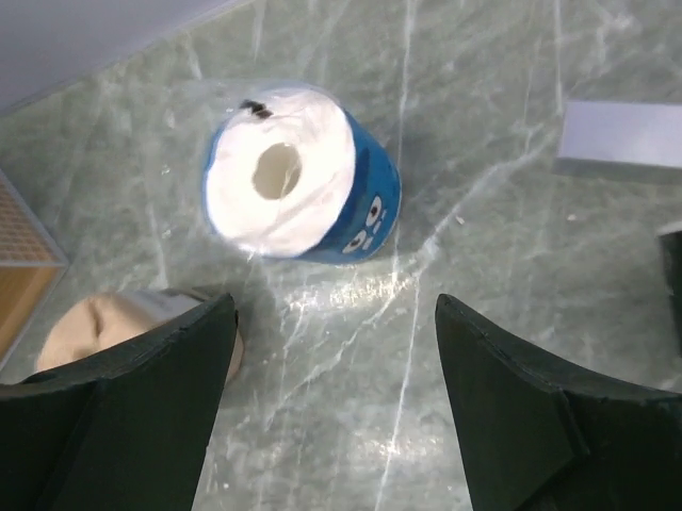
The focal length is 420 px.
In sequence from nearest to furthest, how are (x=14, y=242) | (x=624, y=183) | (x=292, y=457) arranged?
(x=624, y=183)
(x=292, y=457)
(x=14, y=242)

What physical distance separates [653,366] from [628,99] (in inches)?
7.19

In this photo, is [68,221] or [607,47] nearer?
[607,47]

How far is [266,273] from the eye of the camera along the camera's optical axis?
377 millimetres

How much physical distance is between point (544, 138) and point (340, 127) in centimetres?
16.0

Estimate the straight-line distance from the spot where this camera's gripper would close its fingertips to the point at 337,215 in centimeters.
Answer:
10.1

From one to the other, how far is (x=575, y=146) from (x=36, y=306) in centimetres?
55.9

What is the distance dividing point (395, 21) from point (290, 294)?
0.815 feet

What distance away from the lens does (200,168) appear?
0.408m

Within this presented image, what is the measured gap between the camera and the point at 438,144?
1.084 ft

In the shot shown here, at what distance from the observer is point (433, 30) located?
0.337m

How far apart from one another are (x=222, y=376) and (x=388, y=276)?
0.216 m

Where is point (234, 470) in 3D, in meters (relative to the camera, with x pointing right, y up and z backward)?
(-0.103, -0.196, -0.376)

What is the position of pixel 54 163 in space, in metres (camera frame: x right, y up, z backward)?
(-0.343, 0.105, -0.483)

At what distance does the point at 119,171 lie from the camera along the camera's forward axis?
0.446m

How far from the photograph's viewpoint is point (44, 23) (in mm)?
404

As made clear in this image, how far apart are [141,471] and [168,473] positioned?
14mm

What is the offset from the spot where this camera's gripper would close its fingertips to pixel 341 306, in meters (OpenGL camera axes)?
(-0.001, -0.026, -0.201)

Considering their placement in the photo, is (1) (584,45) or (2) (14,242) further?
(2) (14,242)

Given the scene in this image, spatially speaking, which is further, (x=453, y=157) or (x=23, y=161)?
(x=23, y=161)

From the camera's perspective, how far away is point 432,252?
32.7 cm

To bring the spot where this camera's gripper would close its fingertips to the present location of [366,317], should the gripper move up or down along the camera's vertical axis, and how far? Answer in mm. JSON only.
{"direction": "down", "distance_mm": 34}

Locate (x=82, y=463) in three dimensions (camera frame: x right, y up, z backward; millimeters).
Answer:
(-43, -34, -67)

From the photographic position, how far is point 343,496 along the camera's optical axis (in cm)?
34.0

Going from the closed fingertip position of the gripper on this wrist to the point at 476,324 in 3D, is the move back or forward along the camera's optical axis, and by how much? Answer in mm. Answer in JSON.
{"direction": "back", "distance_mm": 38}

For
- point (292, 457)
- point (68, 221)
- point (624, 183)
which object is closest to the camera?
point (624, 183)

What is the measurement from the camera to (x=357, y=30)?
0.360 meters
